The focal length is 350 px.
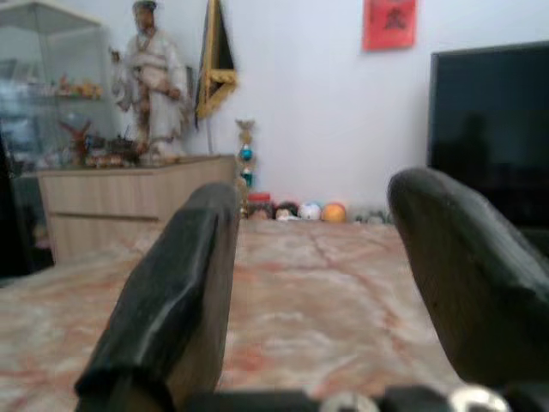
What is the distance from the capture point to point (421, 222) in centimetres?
8.3

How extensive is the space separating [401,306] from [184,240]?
1.592ft

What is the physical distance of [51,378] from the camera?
36.2 centimetres

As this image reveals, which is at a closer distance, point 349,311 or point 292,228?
point 349,311

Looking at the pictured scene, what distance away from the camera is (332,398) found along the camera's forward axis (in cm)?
5.2

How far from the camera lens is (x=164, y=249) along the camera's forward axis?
0.211 feet

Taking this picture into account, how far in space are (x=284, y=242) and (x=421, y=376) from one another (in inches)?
19.17

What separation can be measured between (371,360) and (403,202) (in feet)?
1.100

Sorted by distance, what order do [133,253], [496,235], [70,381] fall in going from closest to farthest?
[496,235], [70,381], [133,253]

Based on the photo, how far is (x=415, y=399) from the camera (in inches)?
2.01

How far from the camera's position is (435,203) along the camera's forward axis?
7.6 centimetres

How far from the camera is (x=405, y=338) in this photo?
412mm

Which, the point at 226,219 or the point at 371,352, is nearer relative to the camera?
the point at 226,219

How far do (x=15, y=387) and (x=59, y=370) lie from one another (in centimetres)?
3.7

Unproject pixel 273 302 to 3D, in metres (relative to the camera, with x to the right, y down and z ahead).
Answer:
(-0.001, 0.145, 0.508)

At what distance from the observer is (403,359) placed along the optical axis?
0.372m

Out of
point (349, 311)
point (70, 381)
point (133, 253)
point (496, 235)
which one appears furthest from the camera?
point (133, 253)

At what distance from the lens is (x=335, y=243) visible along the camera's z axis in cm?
79.4

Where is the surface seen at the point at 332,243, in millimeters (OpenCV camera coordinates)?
(135, 91, 794)

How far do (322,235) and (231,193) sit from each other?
2.563ft

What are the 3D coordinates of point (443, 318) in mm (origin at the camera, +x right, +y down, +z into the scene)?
(38, 26, 77)

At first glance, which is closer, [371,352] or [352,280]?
[371,352]

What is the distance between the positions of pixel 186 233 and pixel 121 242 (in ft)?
2.828
